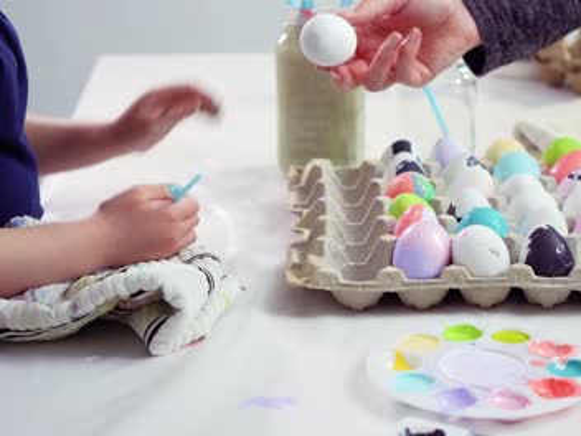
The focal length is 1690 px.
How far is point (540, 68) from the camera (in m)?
2.031
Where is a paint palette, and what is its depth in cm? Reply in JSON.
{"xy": [482, 374], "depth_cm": 120.5}
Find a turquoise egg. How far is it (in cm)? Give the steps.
Pixel: (486, 220)
Edge pixels: (462, 218), (509, 227)
Span in the image = √((509 - 462)² + (227 - 218)²) = 48 px
True span ≈ 3.8 cm
Distance from the camera = focal length · true span / span in the image = 1690 · 3.8 / 48 = 133.8 cm
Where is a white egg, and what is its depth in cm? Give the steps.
Pixel: (481, 251)
Edge pixels: (454, 238), (509, 266)
Span in the image = √((509 - 454)² + (266 - 238)²) = 62 px
True span ≈ 4.8 cm
Distance from the camera = focal length · true span / span in the image = 1690 · 4.8 / 62 = 130.8 cm
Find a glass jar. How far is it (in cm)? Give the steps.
Pixel: (314, 108)
Edge pixels: (284, 25), (335, 164)
Span in the image = √((335 - 284)² + (164 - 25)²) = 148 px
True span ≈ 14.4 cm
Distance from the camera = focal length · true span / span in the image = 1690 · 14.4 / 148 = 164.4 cm
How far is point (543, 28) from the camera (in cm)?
159.9
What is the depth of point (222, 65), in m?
2.100
